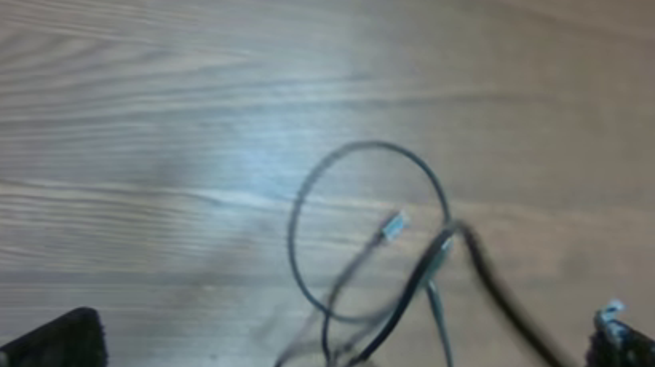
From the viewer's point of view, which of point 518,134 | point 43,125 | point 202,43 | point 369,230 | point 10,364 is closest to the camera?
point 10,364

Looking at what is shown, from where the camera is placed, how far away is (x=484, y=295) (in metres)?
0.521

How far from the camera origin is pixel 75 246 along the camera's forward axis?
43.2 cm

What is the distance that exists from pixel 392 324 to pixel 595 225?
25.6 centimetres

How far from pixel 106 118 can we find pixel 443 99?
0.313 meters

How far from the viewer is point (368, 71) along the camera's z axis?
498mm

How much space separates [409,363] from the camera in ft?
1.639

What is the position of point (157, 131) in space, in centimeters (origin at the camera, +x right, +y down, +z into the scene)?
(-14.5, -4.5, 44.9)

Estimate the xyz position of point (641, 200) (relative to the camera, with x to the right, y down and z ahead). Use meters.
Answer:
(0.360, 0.020, 0.575)

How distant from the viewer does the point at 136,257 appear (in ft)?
1.452

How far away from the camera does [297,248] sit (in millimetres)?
476

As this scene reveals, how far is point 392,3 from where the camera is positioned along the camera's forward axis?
1.662 ft

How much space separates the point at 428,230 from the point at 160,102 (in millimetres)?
275

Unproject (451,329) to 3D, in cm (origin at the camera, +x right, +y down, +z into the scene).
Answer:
(12.2, 14.3, 51.1)

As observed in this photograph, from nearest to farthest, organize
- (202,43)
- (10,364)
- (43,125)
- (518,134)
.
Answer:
1. (10,364)
2. (43,125)
3. (202,43)
4. (518,134)

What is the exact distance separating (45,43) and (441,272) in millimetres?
407

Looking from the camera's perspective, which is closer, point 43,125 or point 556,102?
point 43,125

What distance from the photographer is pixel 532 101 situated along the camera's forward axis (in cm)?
54.3

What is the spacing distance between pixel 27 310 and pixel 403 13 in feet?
1.381

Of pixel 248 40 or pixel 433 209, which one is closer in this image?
pixel 248 40

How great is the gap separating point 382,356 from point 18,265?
0.319 m

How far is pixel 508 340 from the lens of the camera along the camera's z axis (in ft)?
1.729

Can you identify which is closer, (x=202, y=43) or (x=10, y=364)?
(x=10, y=364)
